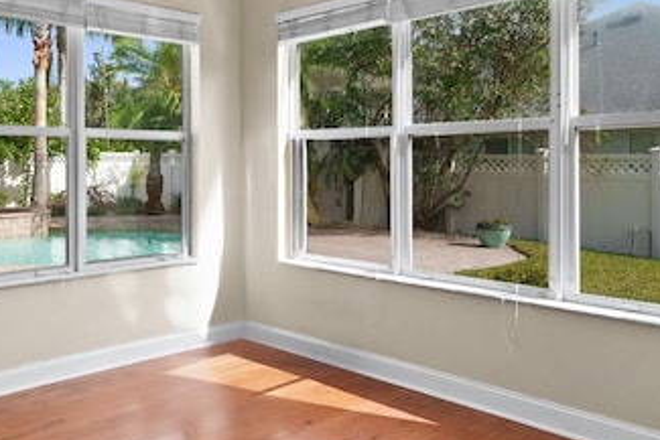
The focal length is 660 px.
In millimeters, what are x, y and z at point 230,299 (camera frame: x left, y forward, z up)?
(737, 4809, -573)

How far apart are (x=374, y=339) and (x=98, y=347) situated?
1.67 m

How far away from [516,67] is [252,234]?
214cm

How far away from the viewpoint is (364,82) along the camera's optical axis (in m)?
4.18

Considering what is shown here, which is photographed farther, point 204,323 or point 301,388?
point 204,323

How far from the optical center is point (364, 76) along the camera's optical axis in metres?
4.18

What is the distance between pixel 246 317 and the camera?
4.91 meters

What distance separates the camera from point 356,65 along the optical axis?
4.21 m

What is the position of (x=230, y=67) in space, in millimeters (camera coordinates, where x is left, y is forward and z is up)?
(723, 4664, 1105)

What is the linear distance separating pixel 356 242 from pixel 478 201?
865 millimetres

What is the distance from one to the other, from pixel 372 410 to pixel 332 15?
236 centimetres

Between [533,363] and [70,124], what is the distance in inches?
112

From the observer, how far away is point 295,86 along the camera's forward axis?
4564mm

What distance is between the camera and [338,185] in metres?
4.39

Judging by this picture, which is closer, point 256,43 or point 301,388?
point 301,388

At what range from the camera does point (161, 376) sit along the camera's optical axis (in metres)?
3.89

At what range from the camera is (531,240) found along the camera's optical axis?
3.58 metres

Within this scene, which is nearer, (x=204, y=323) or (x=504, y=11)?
(x=504, y=11)

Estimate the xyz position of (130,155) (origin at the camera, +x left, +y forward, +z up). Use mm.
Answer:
(1300, 4143, 423)

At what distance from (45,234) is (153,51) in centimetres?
142

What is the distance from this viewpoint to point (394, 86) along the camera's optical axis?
3.98m
